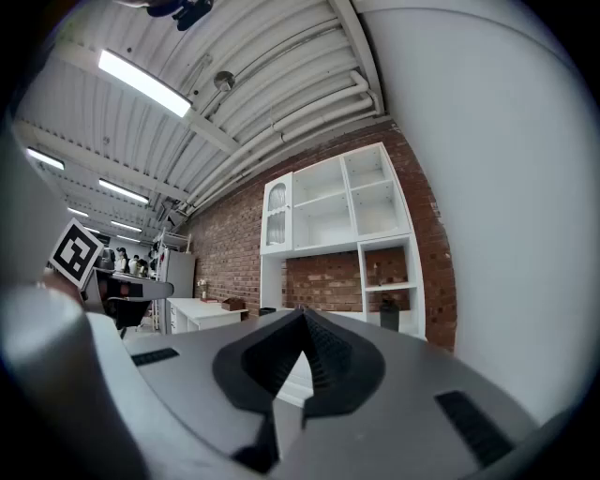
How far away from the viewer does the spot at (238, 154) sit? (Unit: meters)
approx. 1.48 meters
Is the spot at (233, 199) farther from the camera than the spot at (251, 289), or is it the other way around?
the spot at (233, 199)
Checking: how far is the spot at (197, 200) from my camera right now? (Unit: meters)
approx. 2.41 meters
